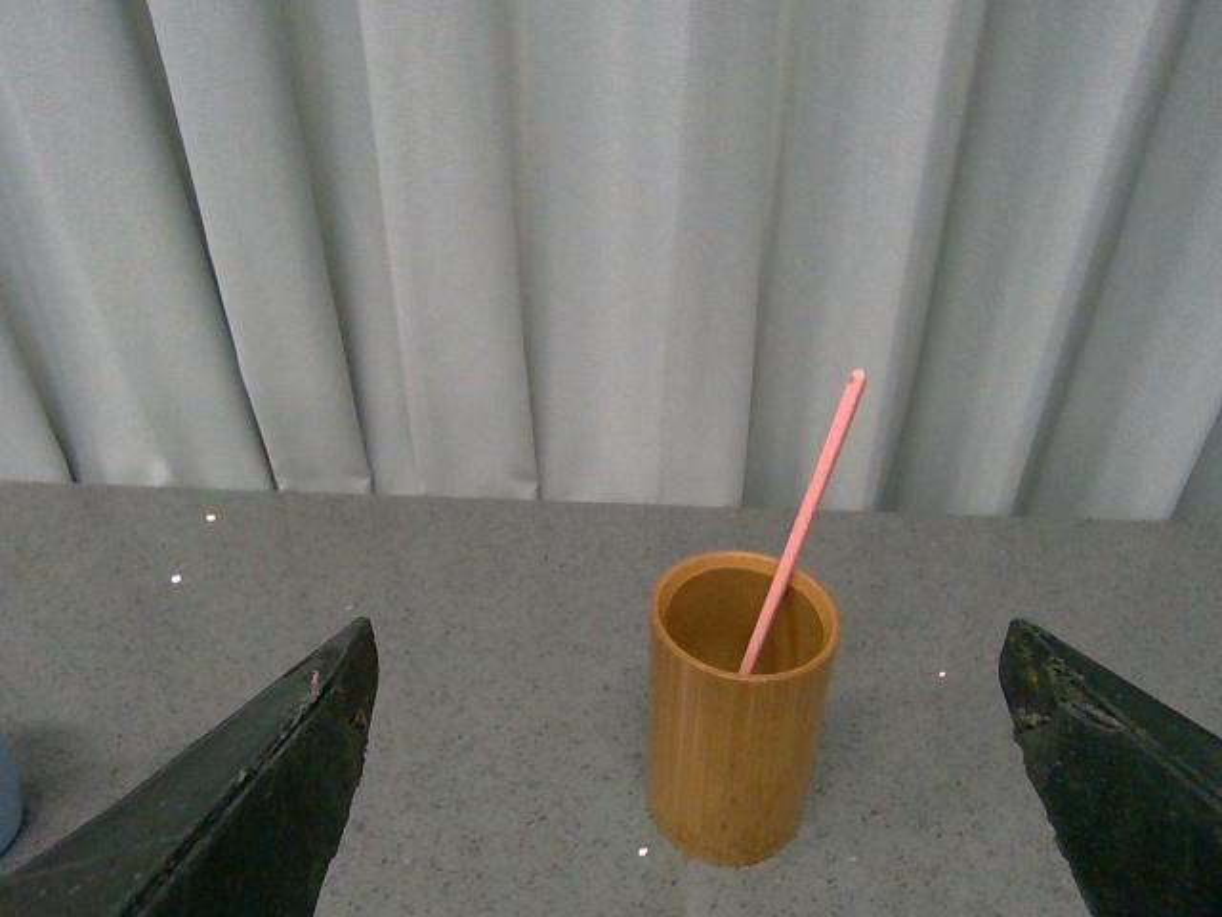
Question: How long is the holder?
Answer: 5.8 inches.

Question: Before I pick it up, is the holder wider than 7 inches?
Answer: No.

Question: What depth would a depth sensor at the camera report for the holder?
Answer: 12.5 inches.

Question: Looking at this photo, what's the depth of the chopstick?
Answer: 13.6 inches.

